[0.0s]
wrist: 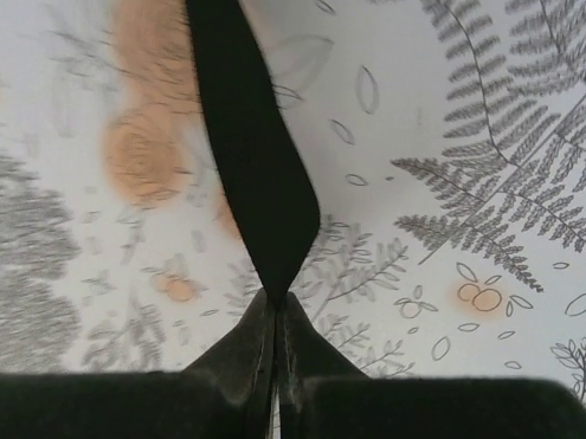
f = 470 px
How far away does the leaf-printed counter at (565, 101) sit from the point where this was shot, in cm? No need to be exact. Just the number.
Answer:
12
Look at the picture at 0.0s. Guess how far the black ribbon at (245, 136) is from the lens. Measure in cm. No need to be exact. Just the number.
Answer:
14
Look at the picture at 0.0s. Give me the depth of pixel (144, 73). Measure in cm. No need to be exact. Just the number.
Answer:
14
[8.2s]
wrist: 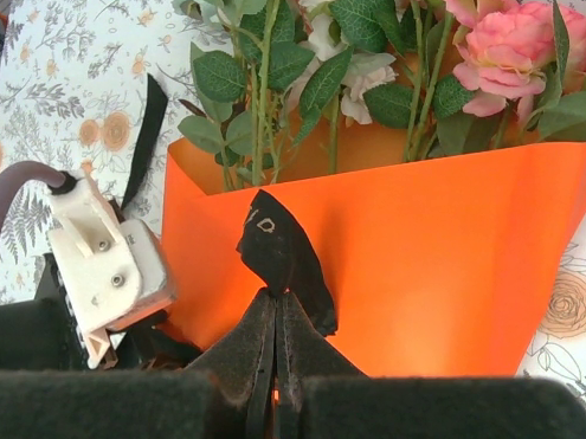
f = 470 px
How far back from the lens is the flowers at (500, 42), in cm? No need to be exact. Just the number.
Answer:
24
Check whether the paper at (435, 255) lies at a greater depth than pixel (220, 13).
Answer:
no
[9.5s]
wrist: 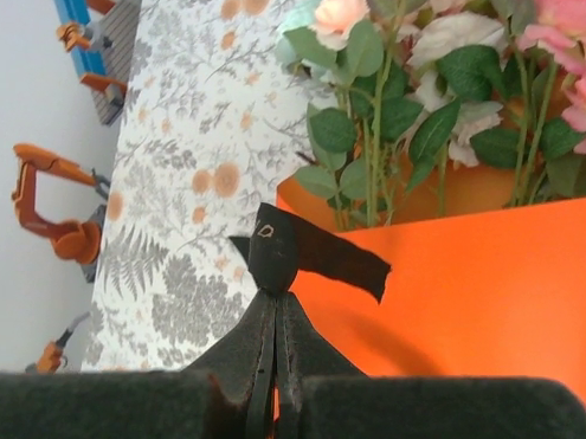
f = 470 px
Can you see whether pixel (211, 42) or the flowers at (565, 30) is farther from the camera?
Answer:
pixel (211, 42)
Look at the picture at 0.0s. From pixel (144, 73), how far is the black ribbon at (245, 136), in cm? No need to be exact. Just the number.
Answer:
4
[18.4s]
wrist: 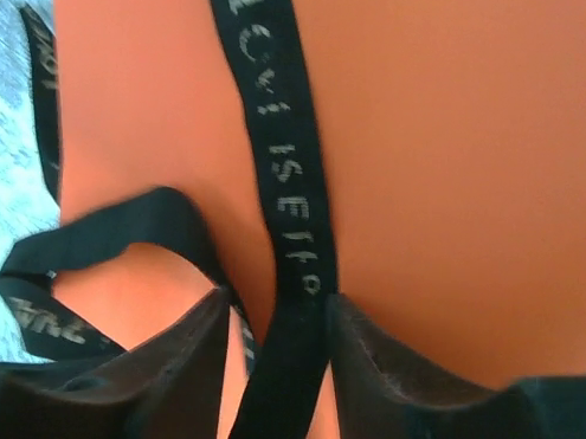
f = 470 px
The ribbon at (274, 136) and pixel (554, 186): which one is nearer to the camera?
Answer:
pixel (554, 186)
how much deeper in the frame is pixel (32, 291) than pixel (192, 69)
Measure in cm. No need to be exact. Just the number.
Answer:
6
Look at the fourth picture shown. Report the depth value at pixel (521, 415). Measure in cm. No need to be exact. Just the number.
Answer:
4
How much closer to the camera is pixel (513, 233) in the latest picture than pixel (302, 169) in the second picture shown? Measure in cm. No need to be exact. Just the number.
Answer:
22
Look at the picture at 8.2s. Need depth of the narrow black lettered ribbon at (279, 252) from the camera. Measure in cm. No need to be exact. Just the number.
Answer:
14
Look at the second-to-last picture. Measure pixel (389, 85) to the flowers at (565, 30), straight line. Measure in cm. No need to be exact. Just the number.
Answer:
11
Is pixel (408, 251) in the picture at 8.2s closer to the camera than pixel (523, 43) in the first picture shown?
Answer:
no
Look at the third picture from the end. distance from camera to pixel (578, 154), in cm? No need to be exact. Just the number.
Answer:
22
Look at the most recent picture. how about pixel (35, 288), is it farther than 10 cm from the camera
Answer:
yes
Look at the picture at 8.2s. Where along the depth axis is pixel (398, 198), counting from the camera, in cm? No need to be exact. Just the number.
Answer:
25
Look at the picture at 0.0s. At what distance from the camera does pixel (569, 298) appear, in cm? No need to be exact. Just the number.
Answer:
14
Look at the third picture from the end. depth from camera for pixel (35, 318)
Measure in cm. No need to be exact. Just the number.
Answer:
25
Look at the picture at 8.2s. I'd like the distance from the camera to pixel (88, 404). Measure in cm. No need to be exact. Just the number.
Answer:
3
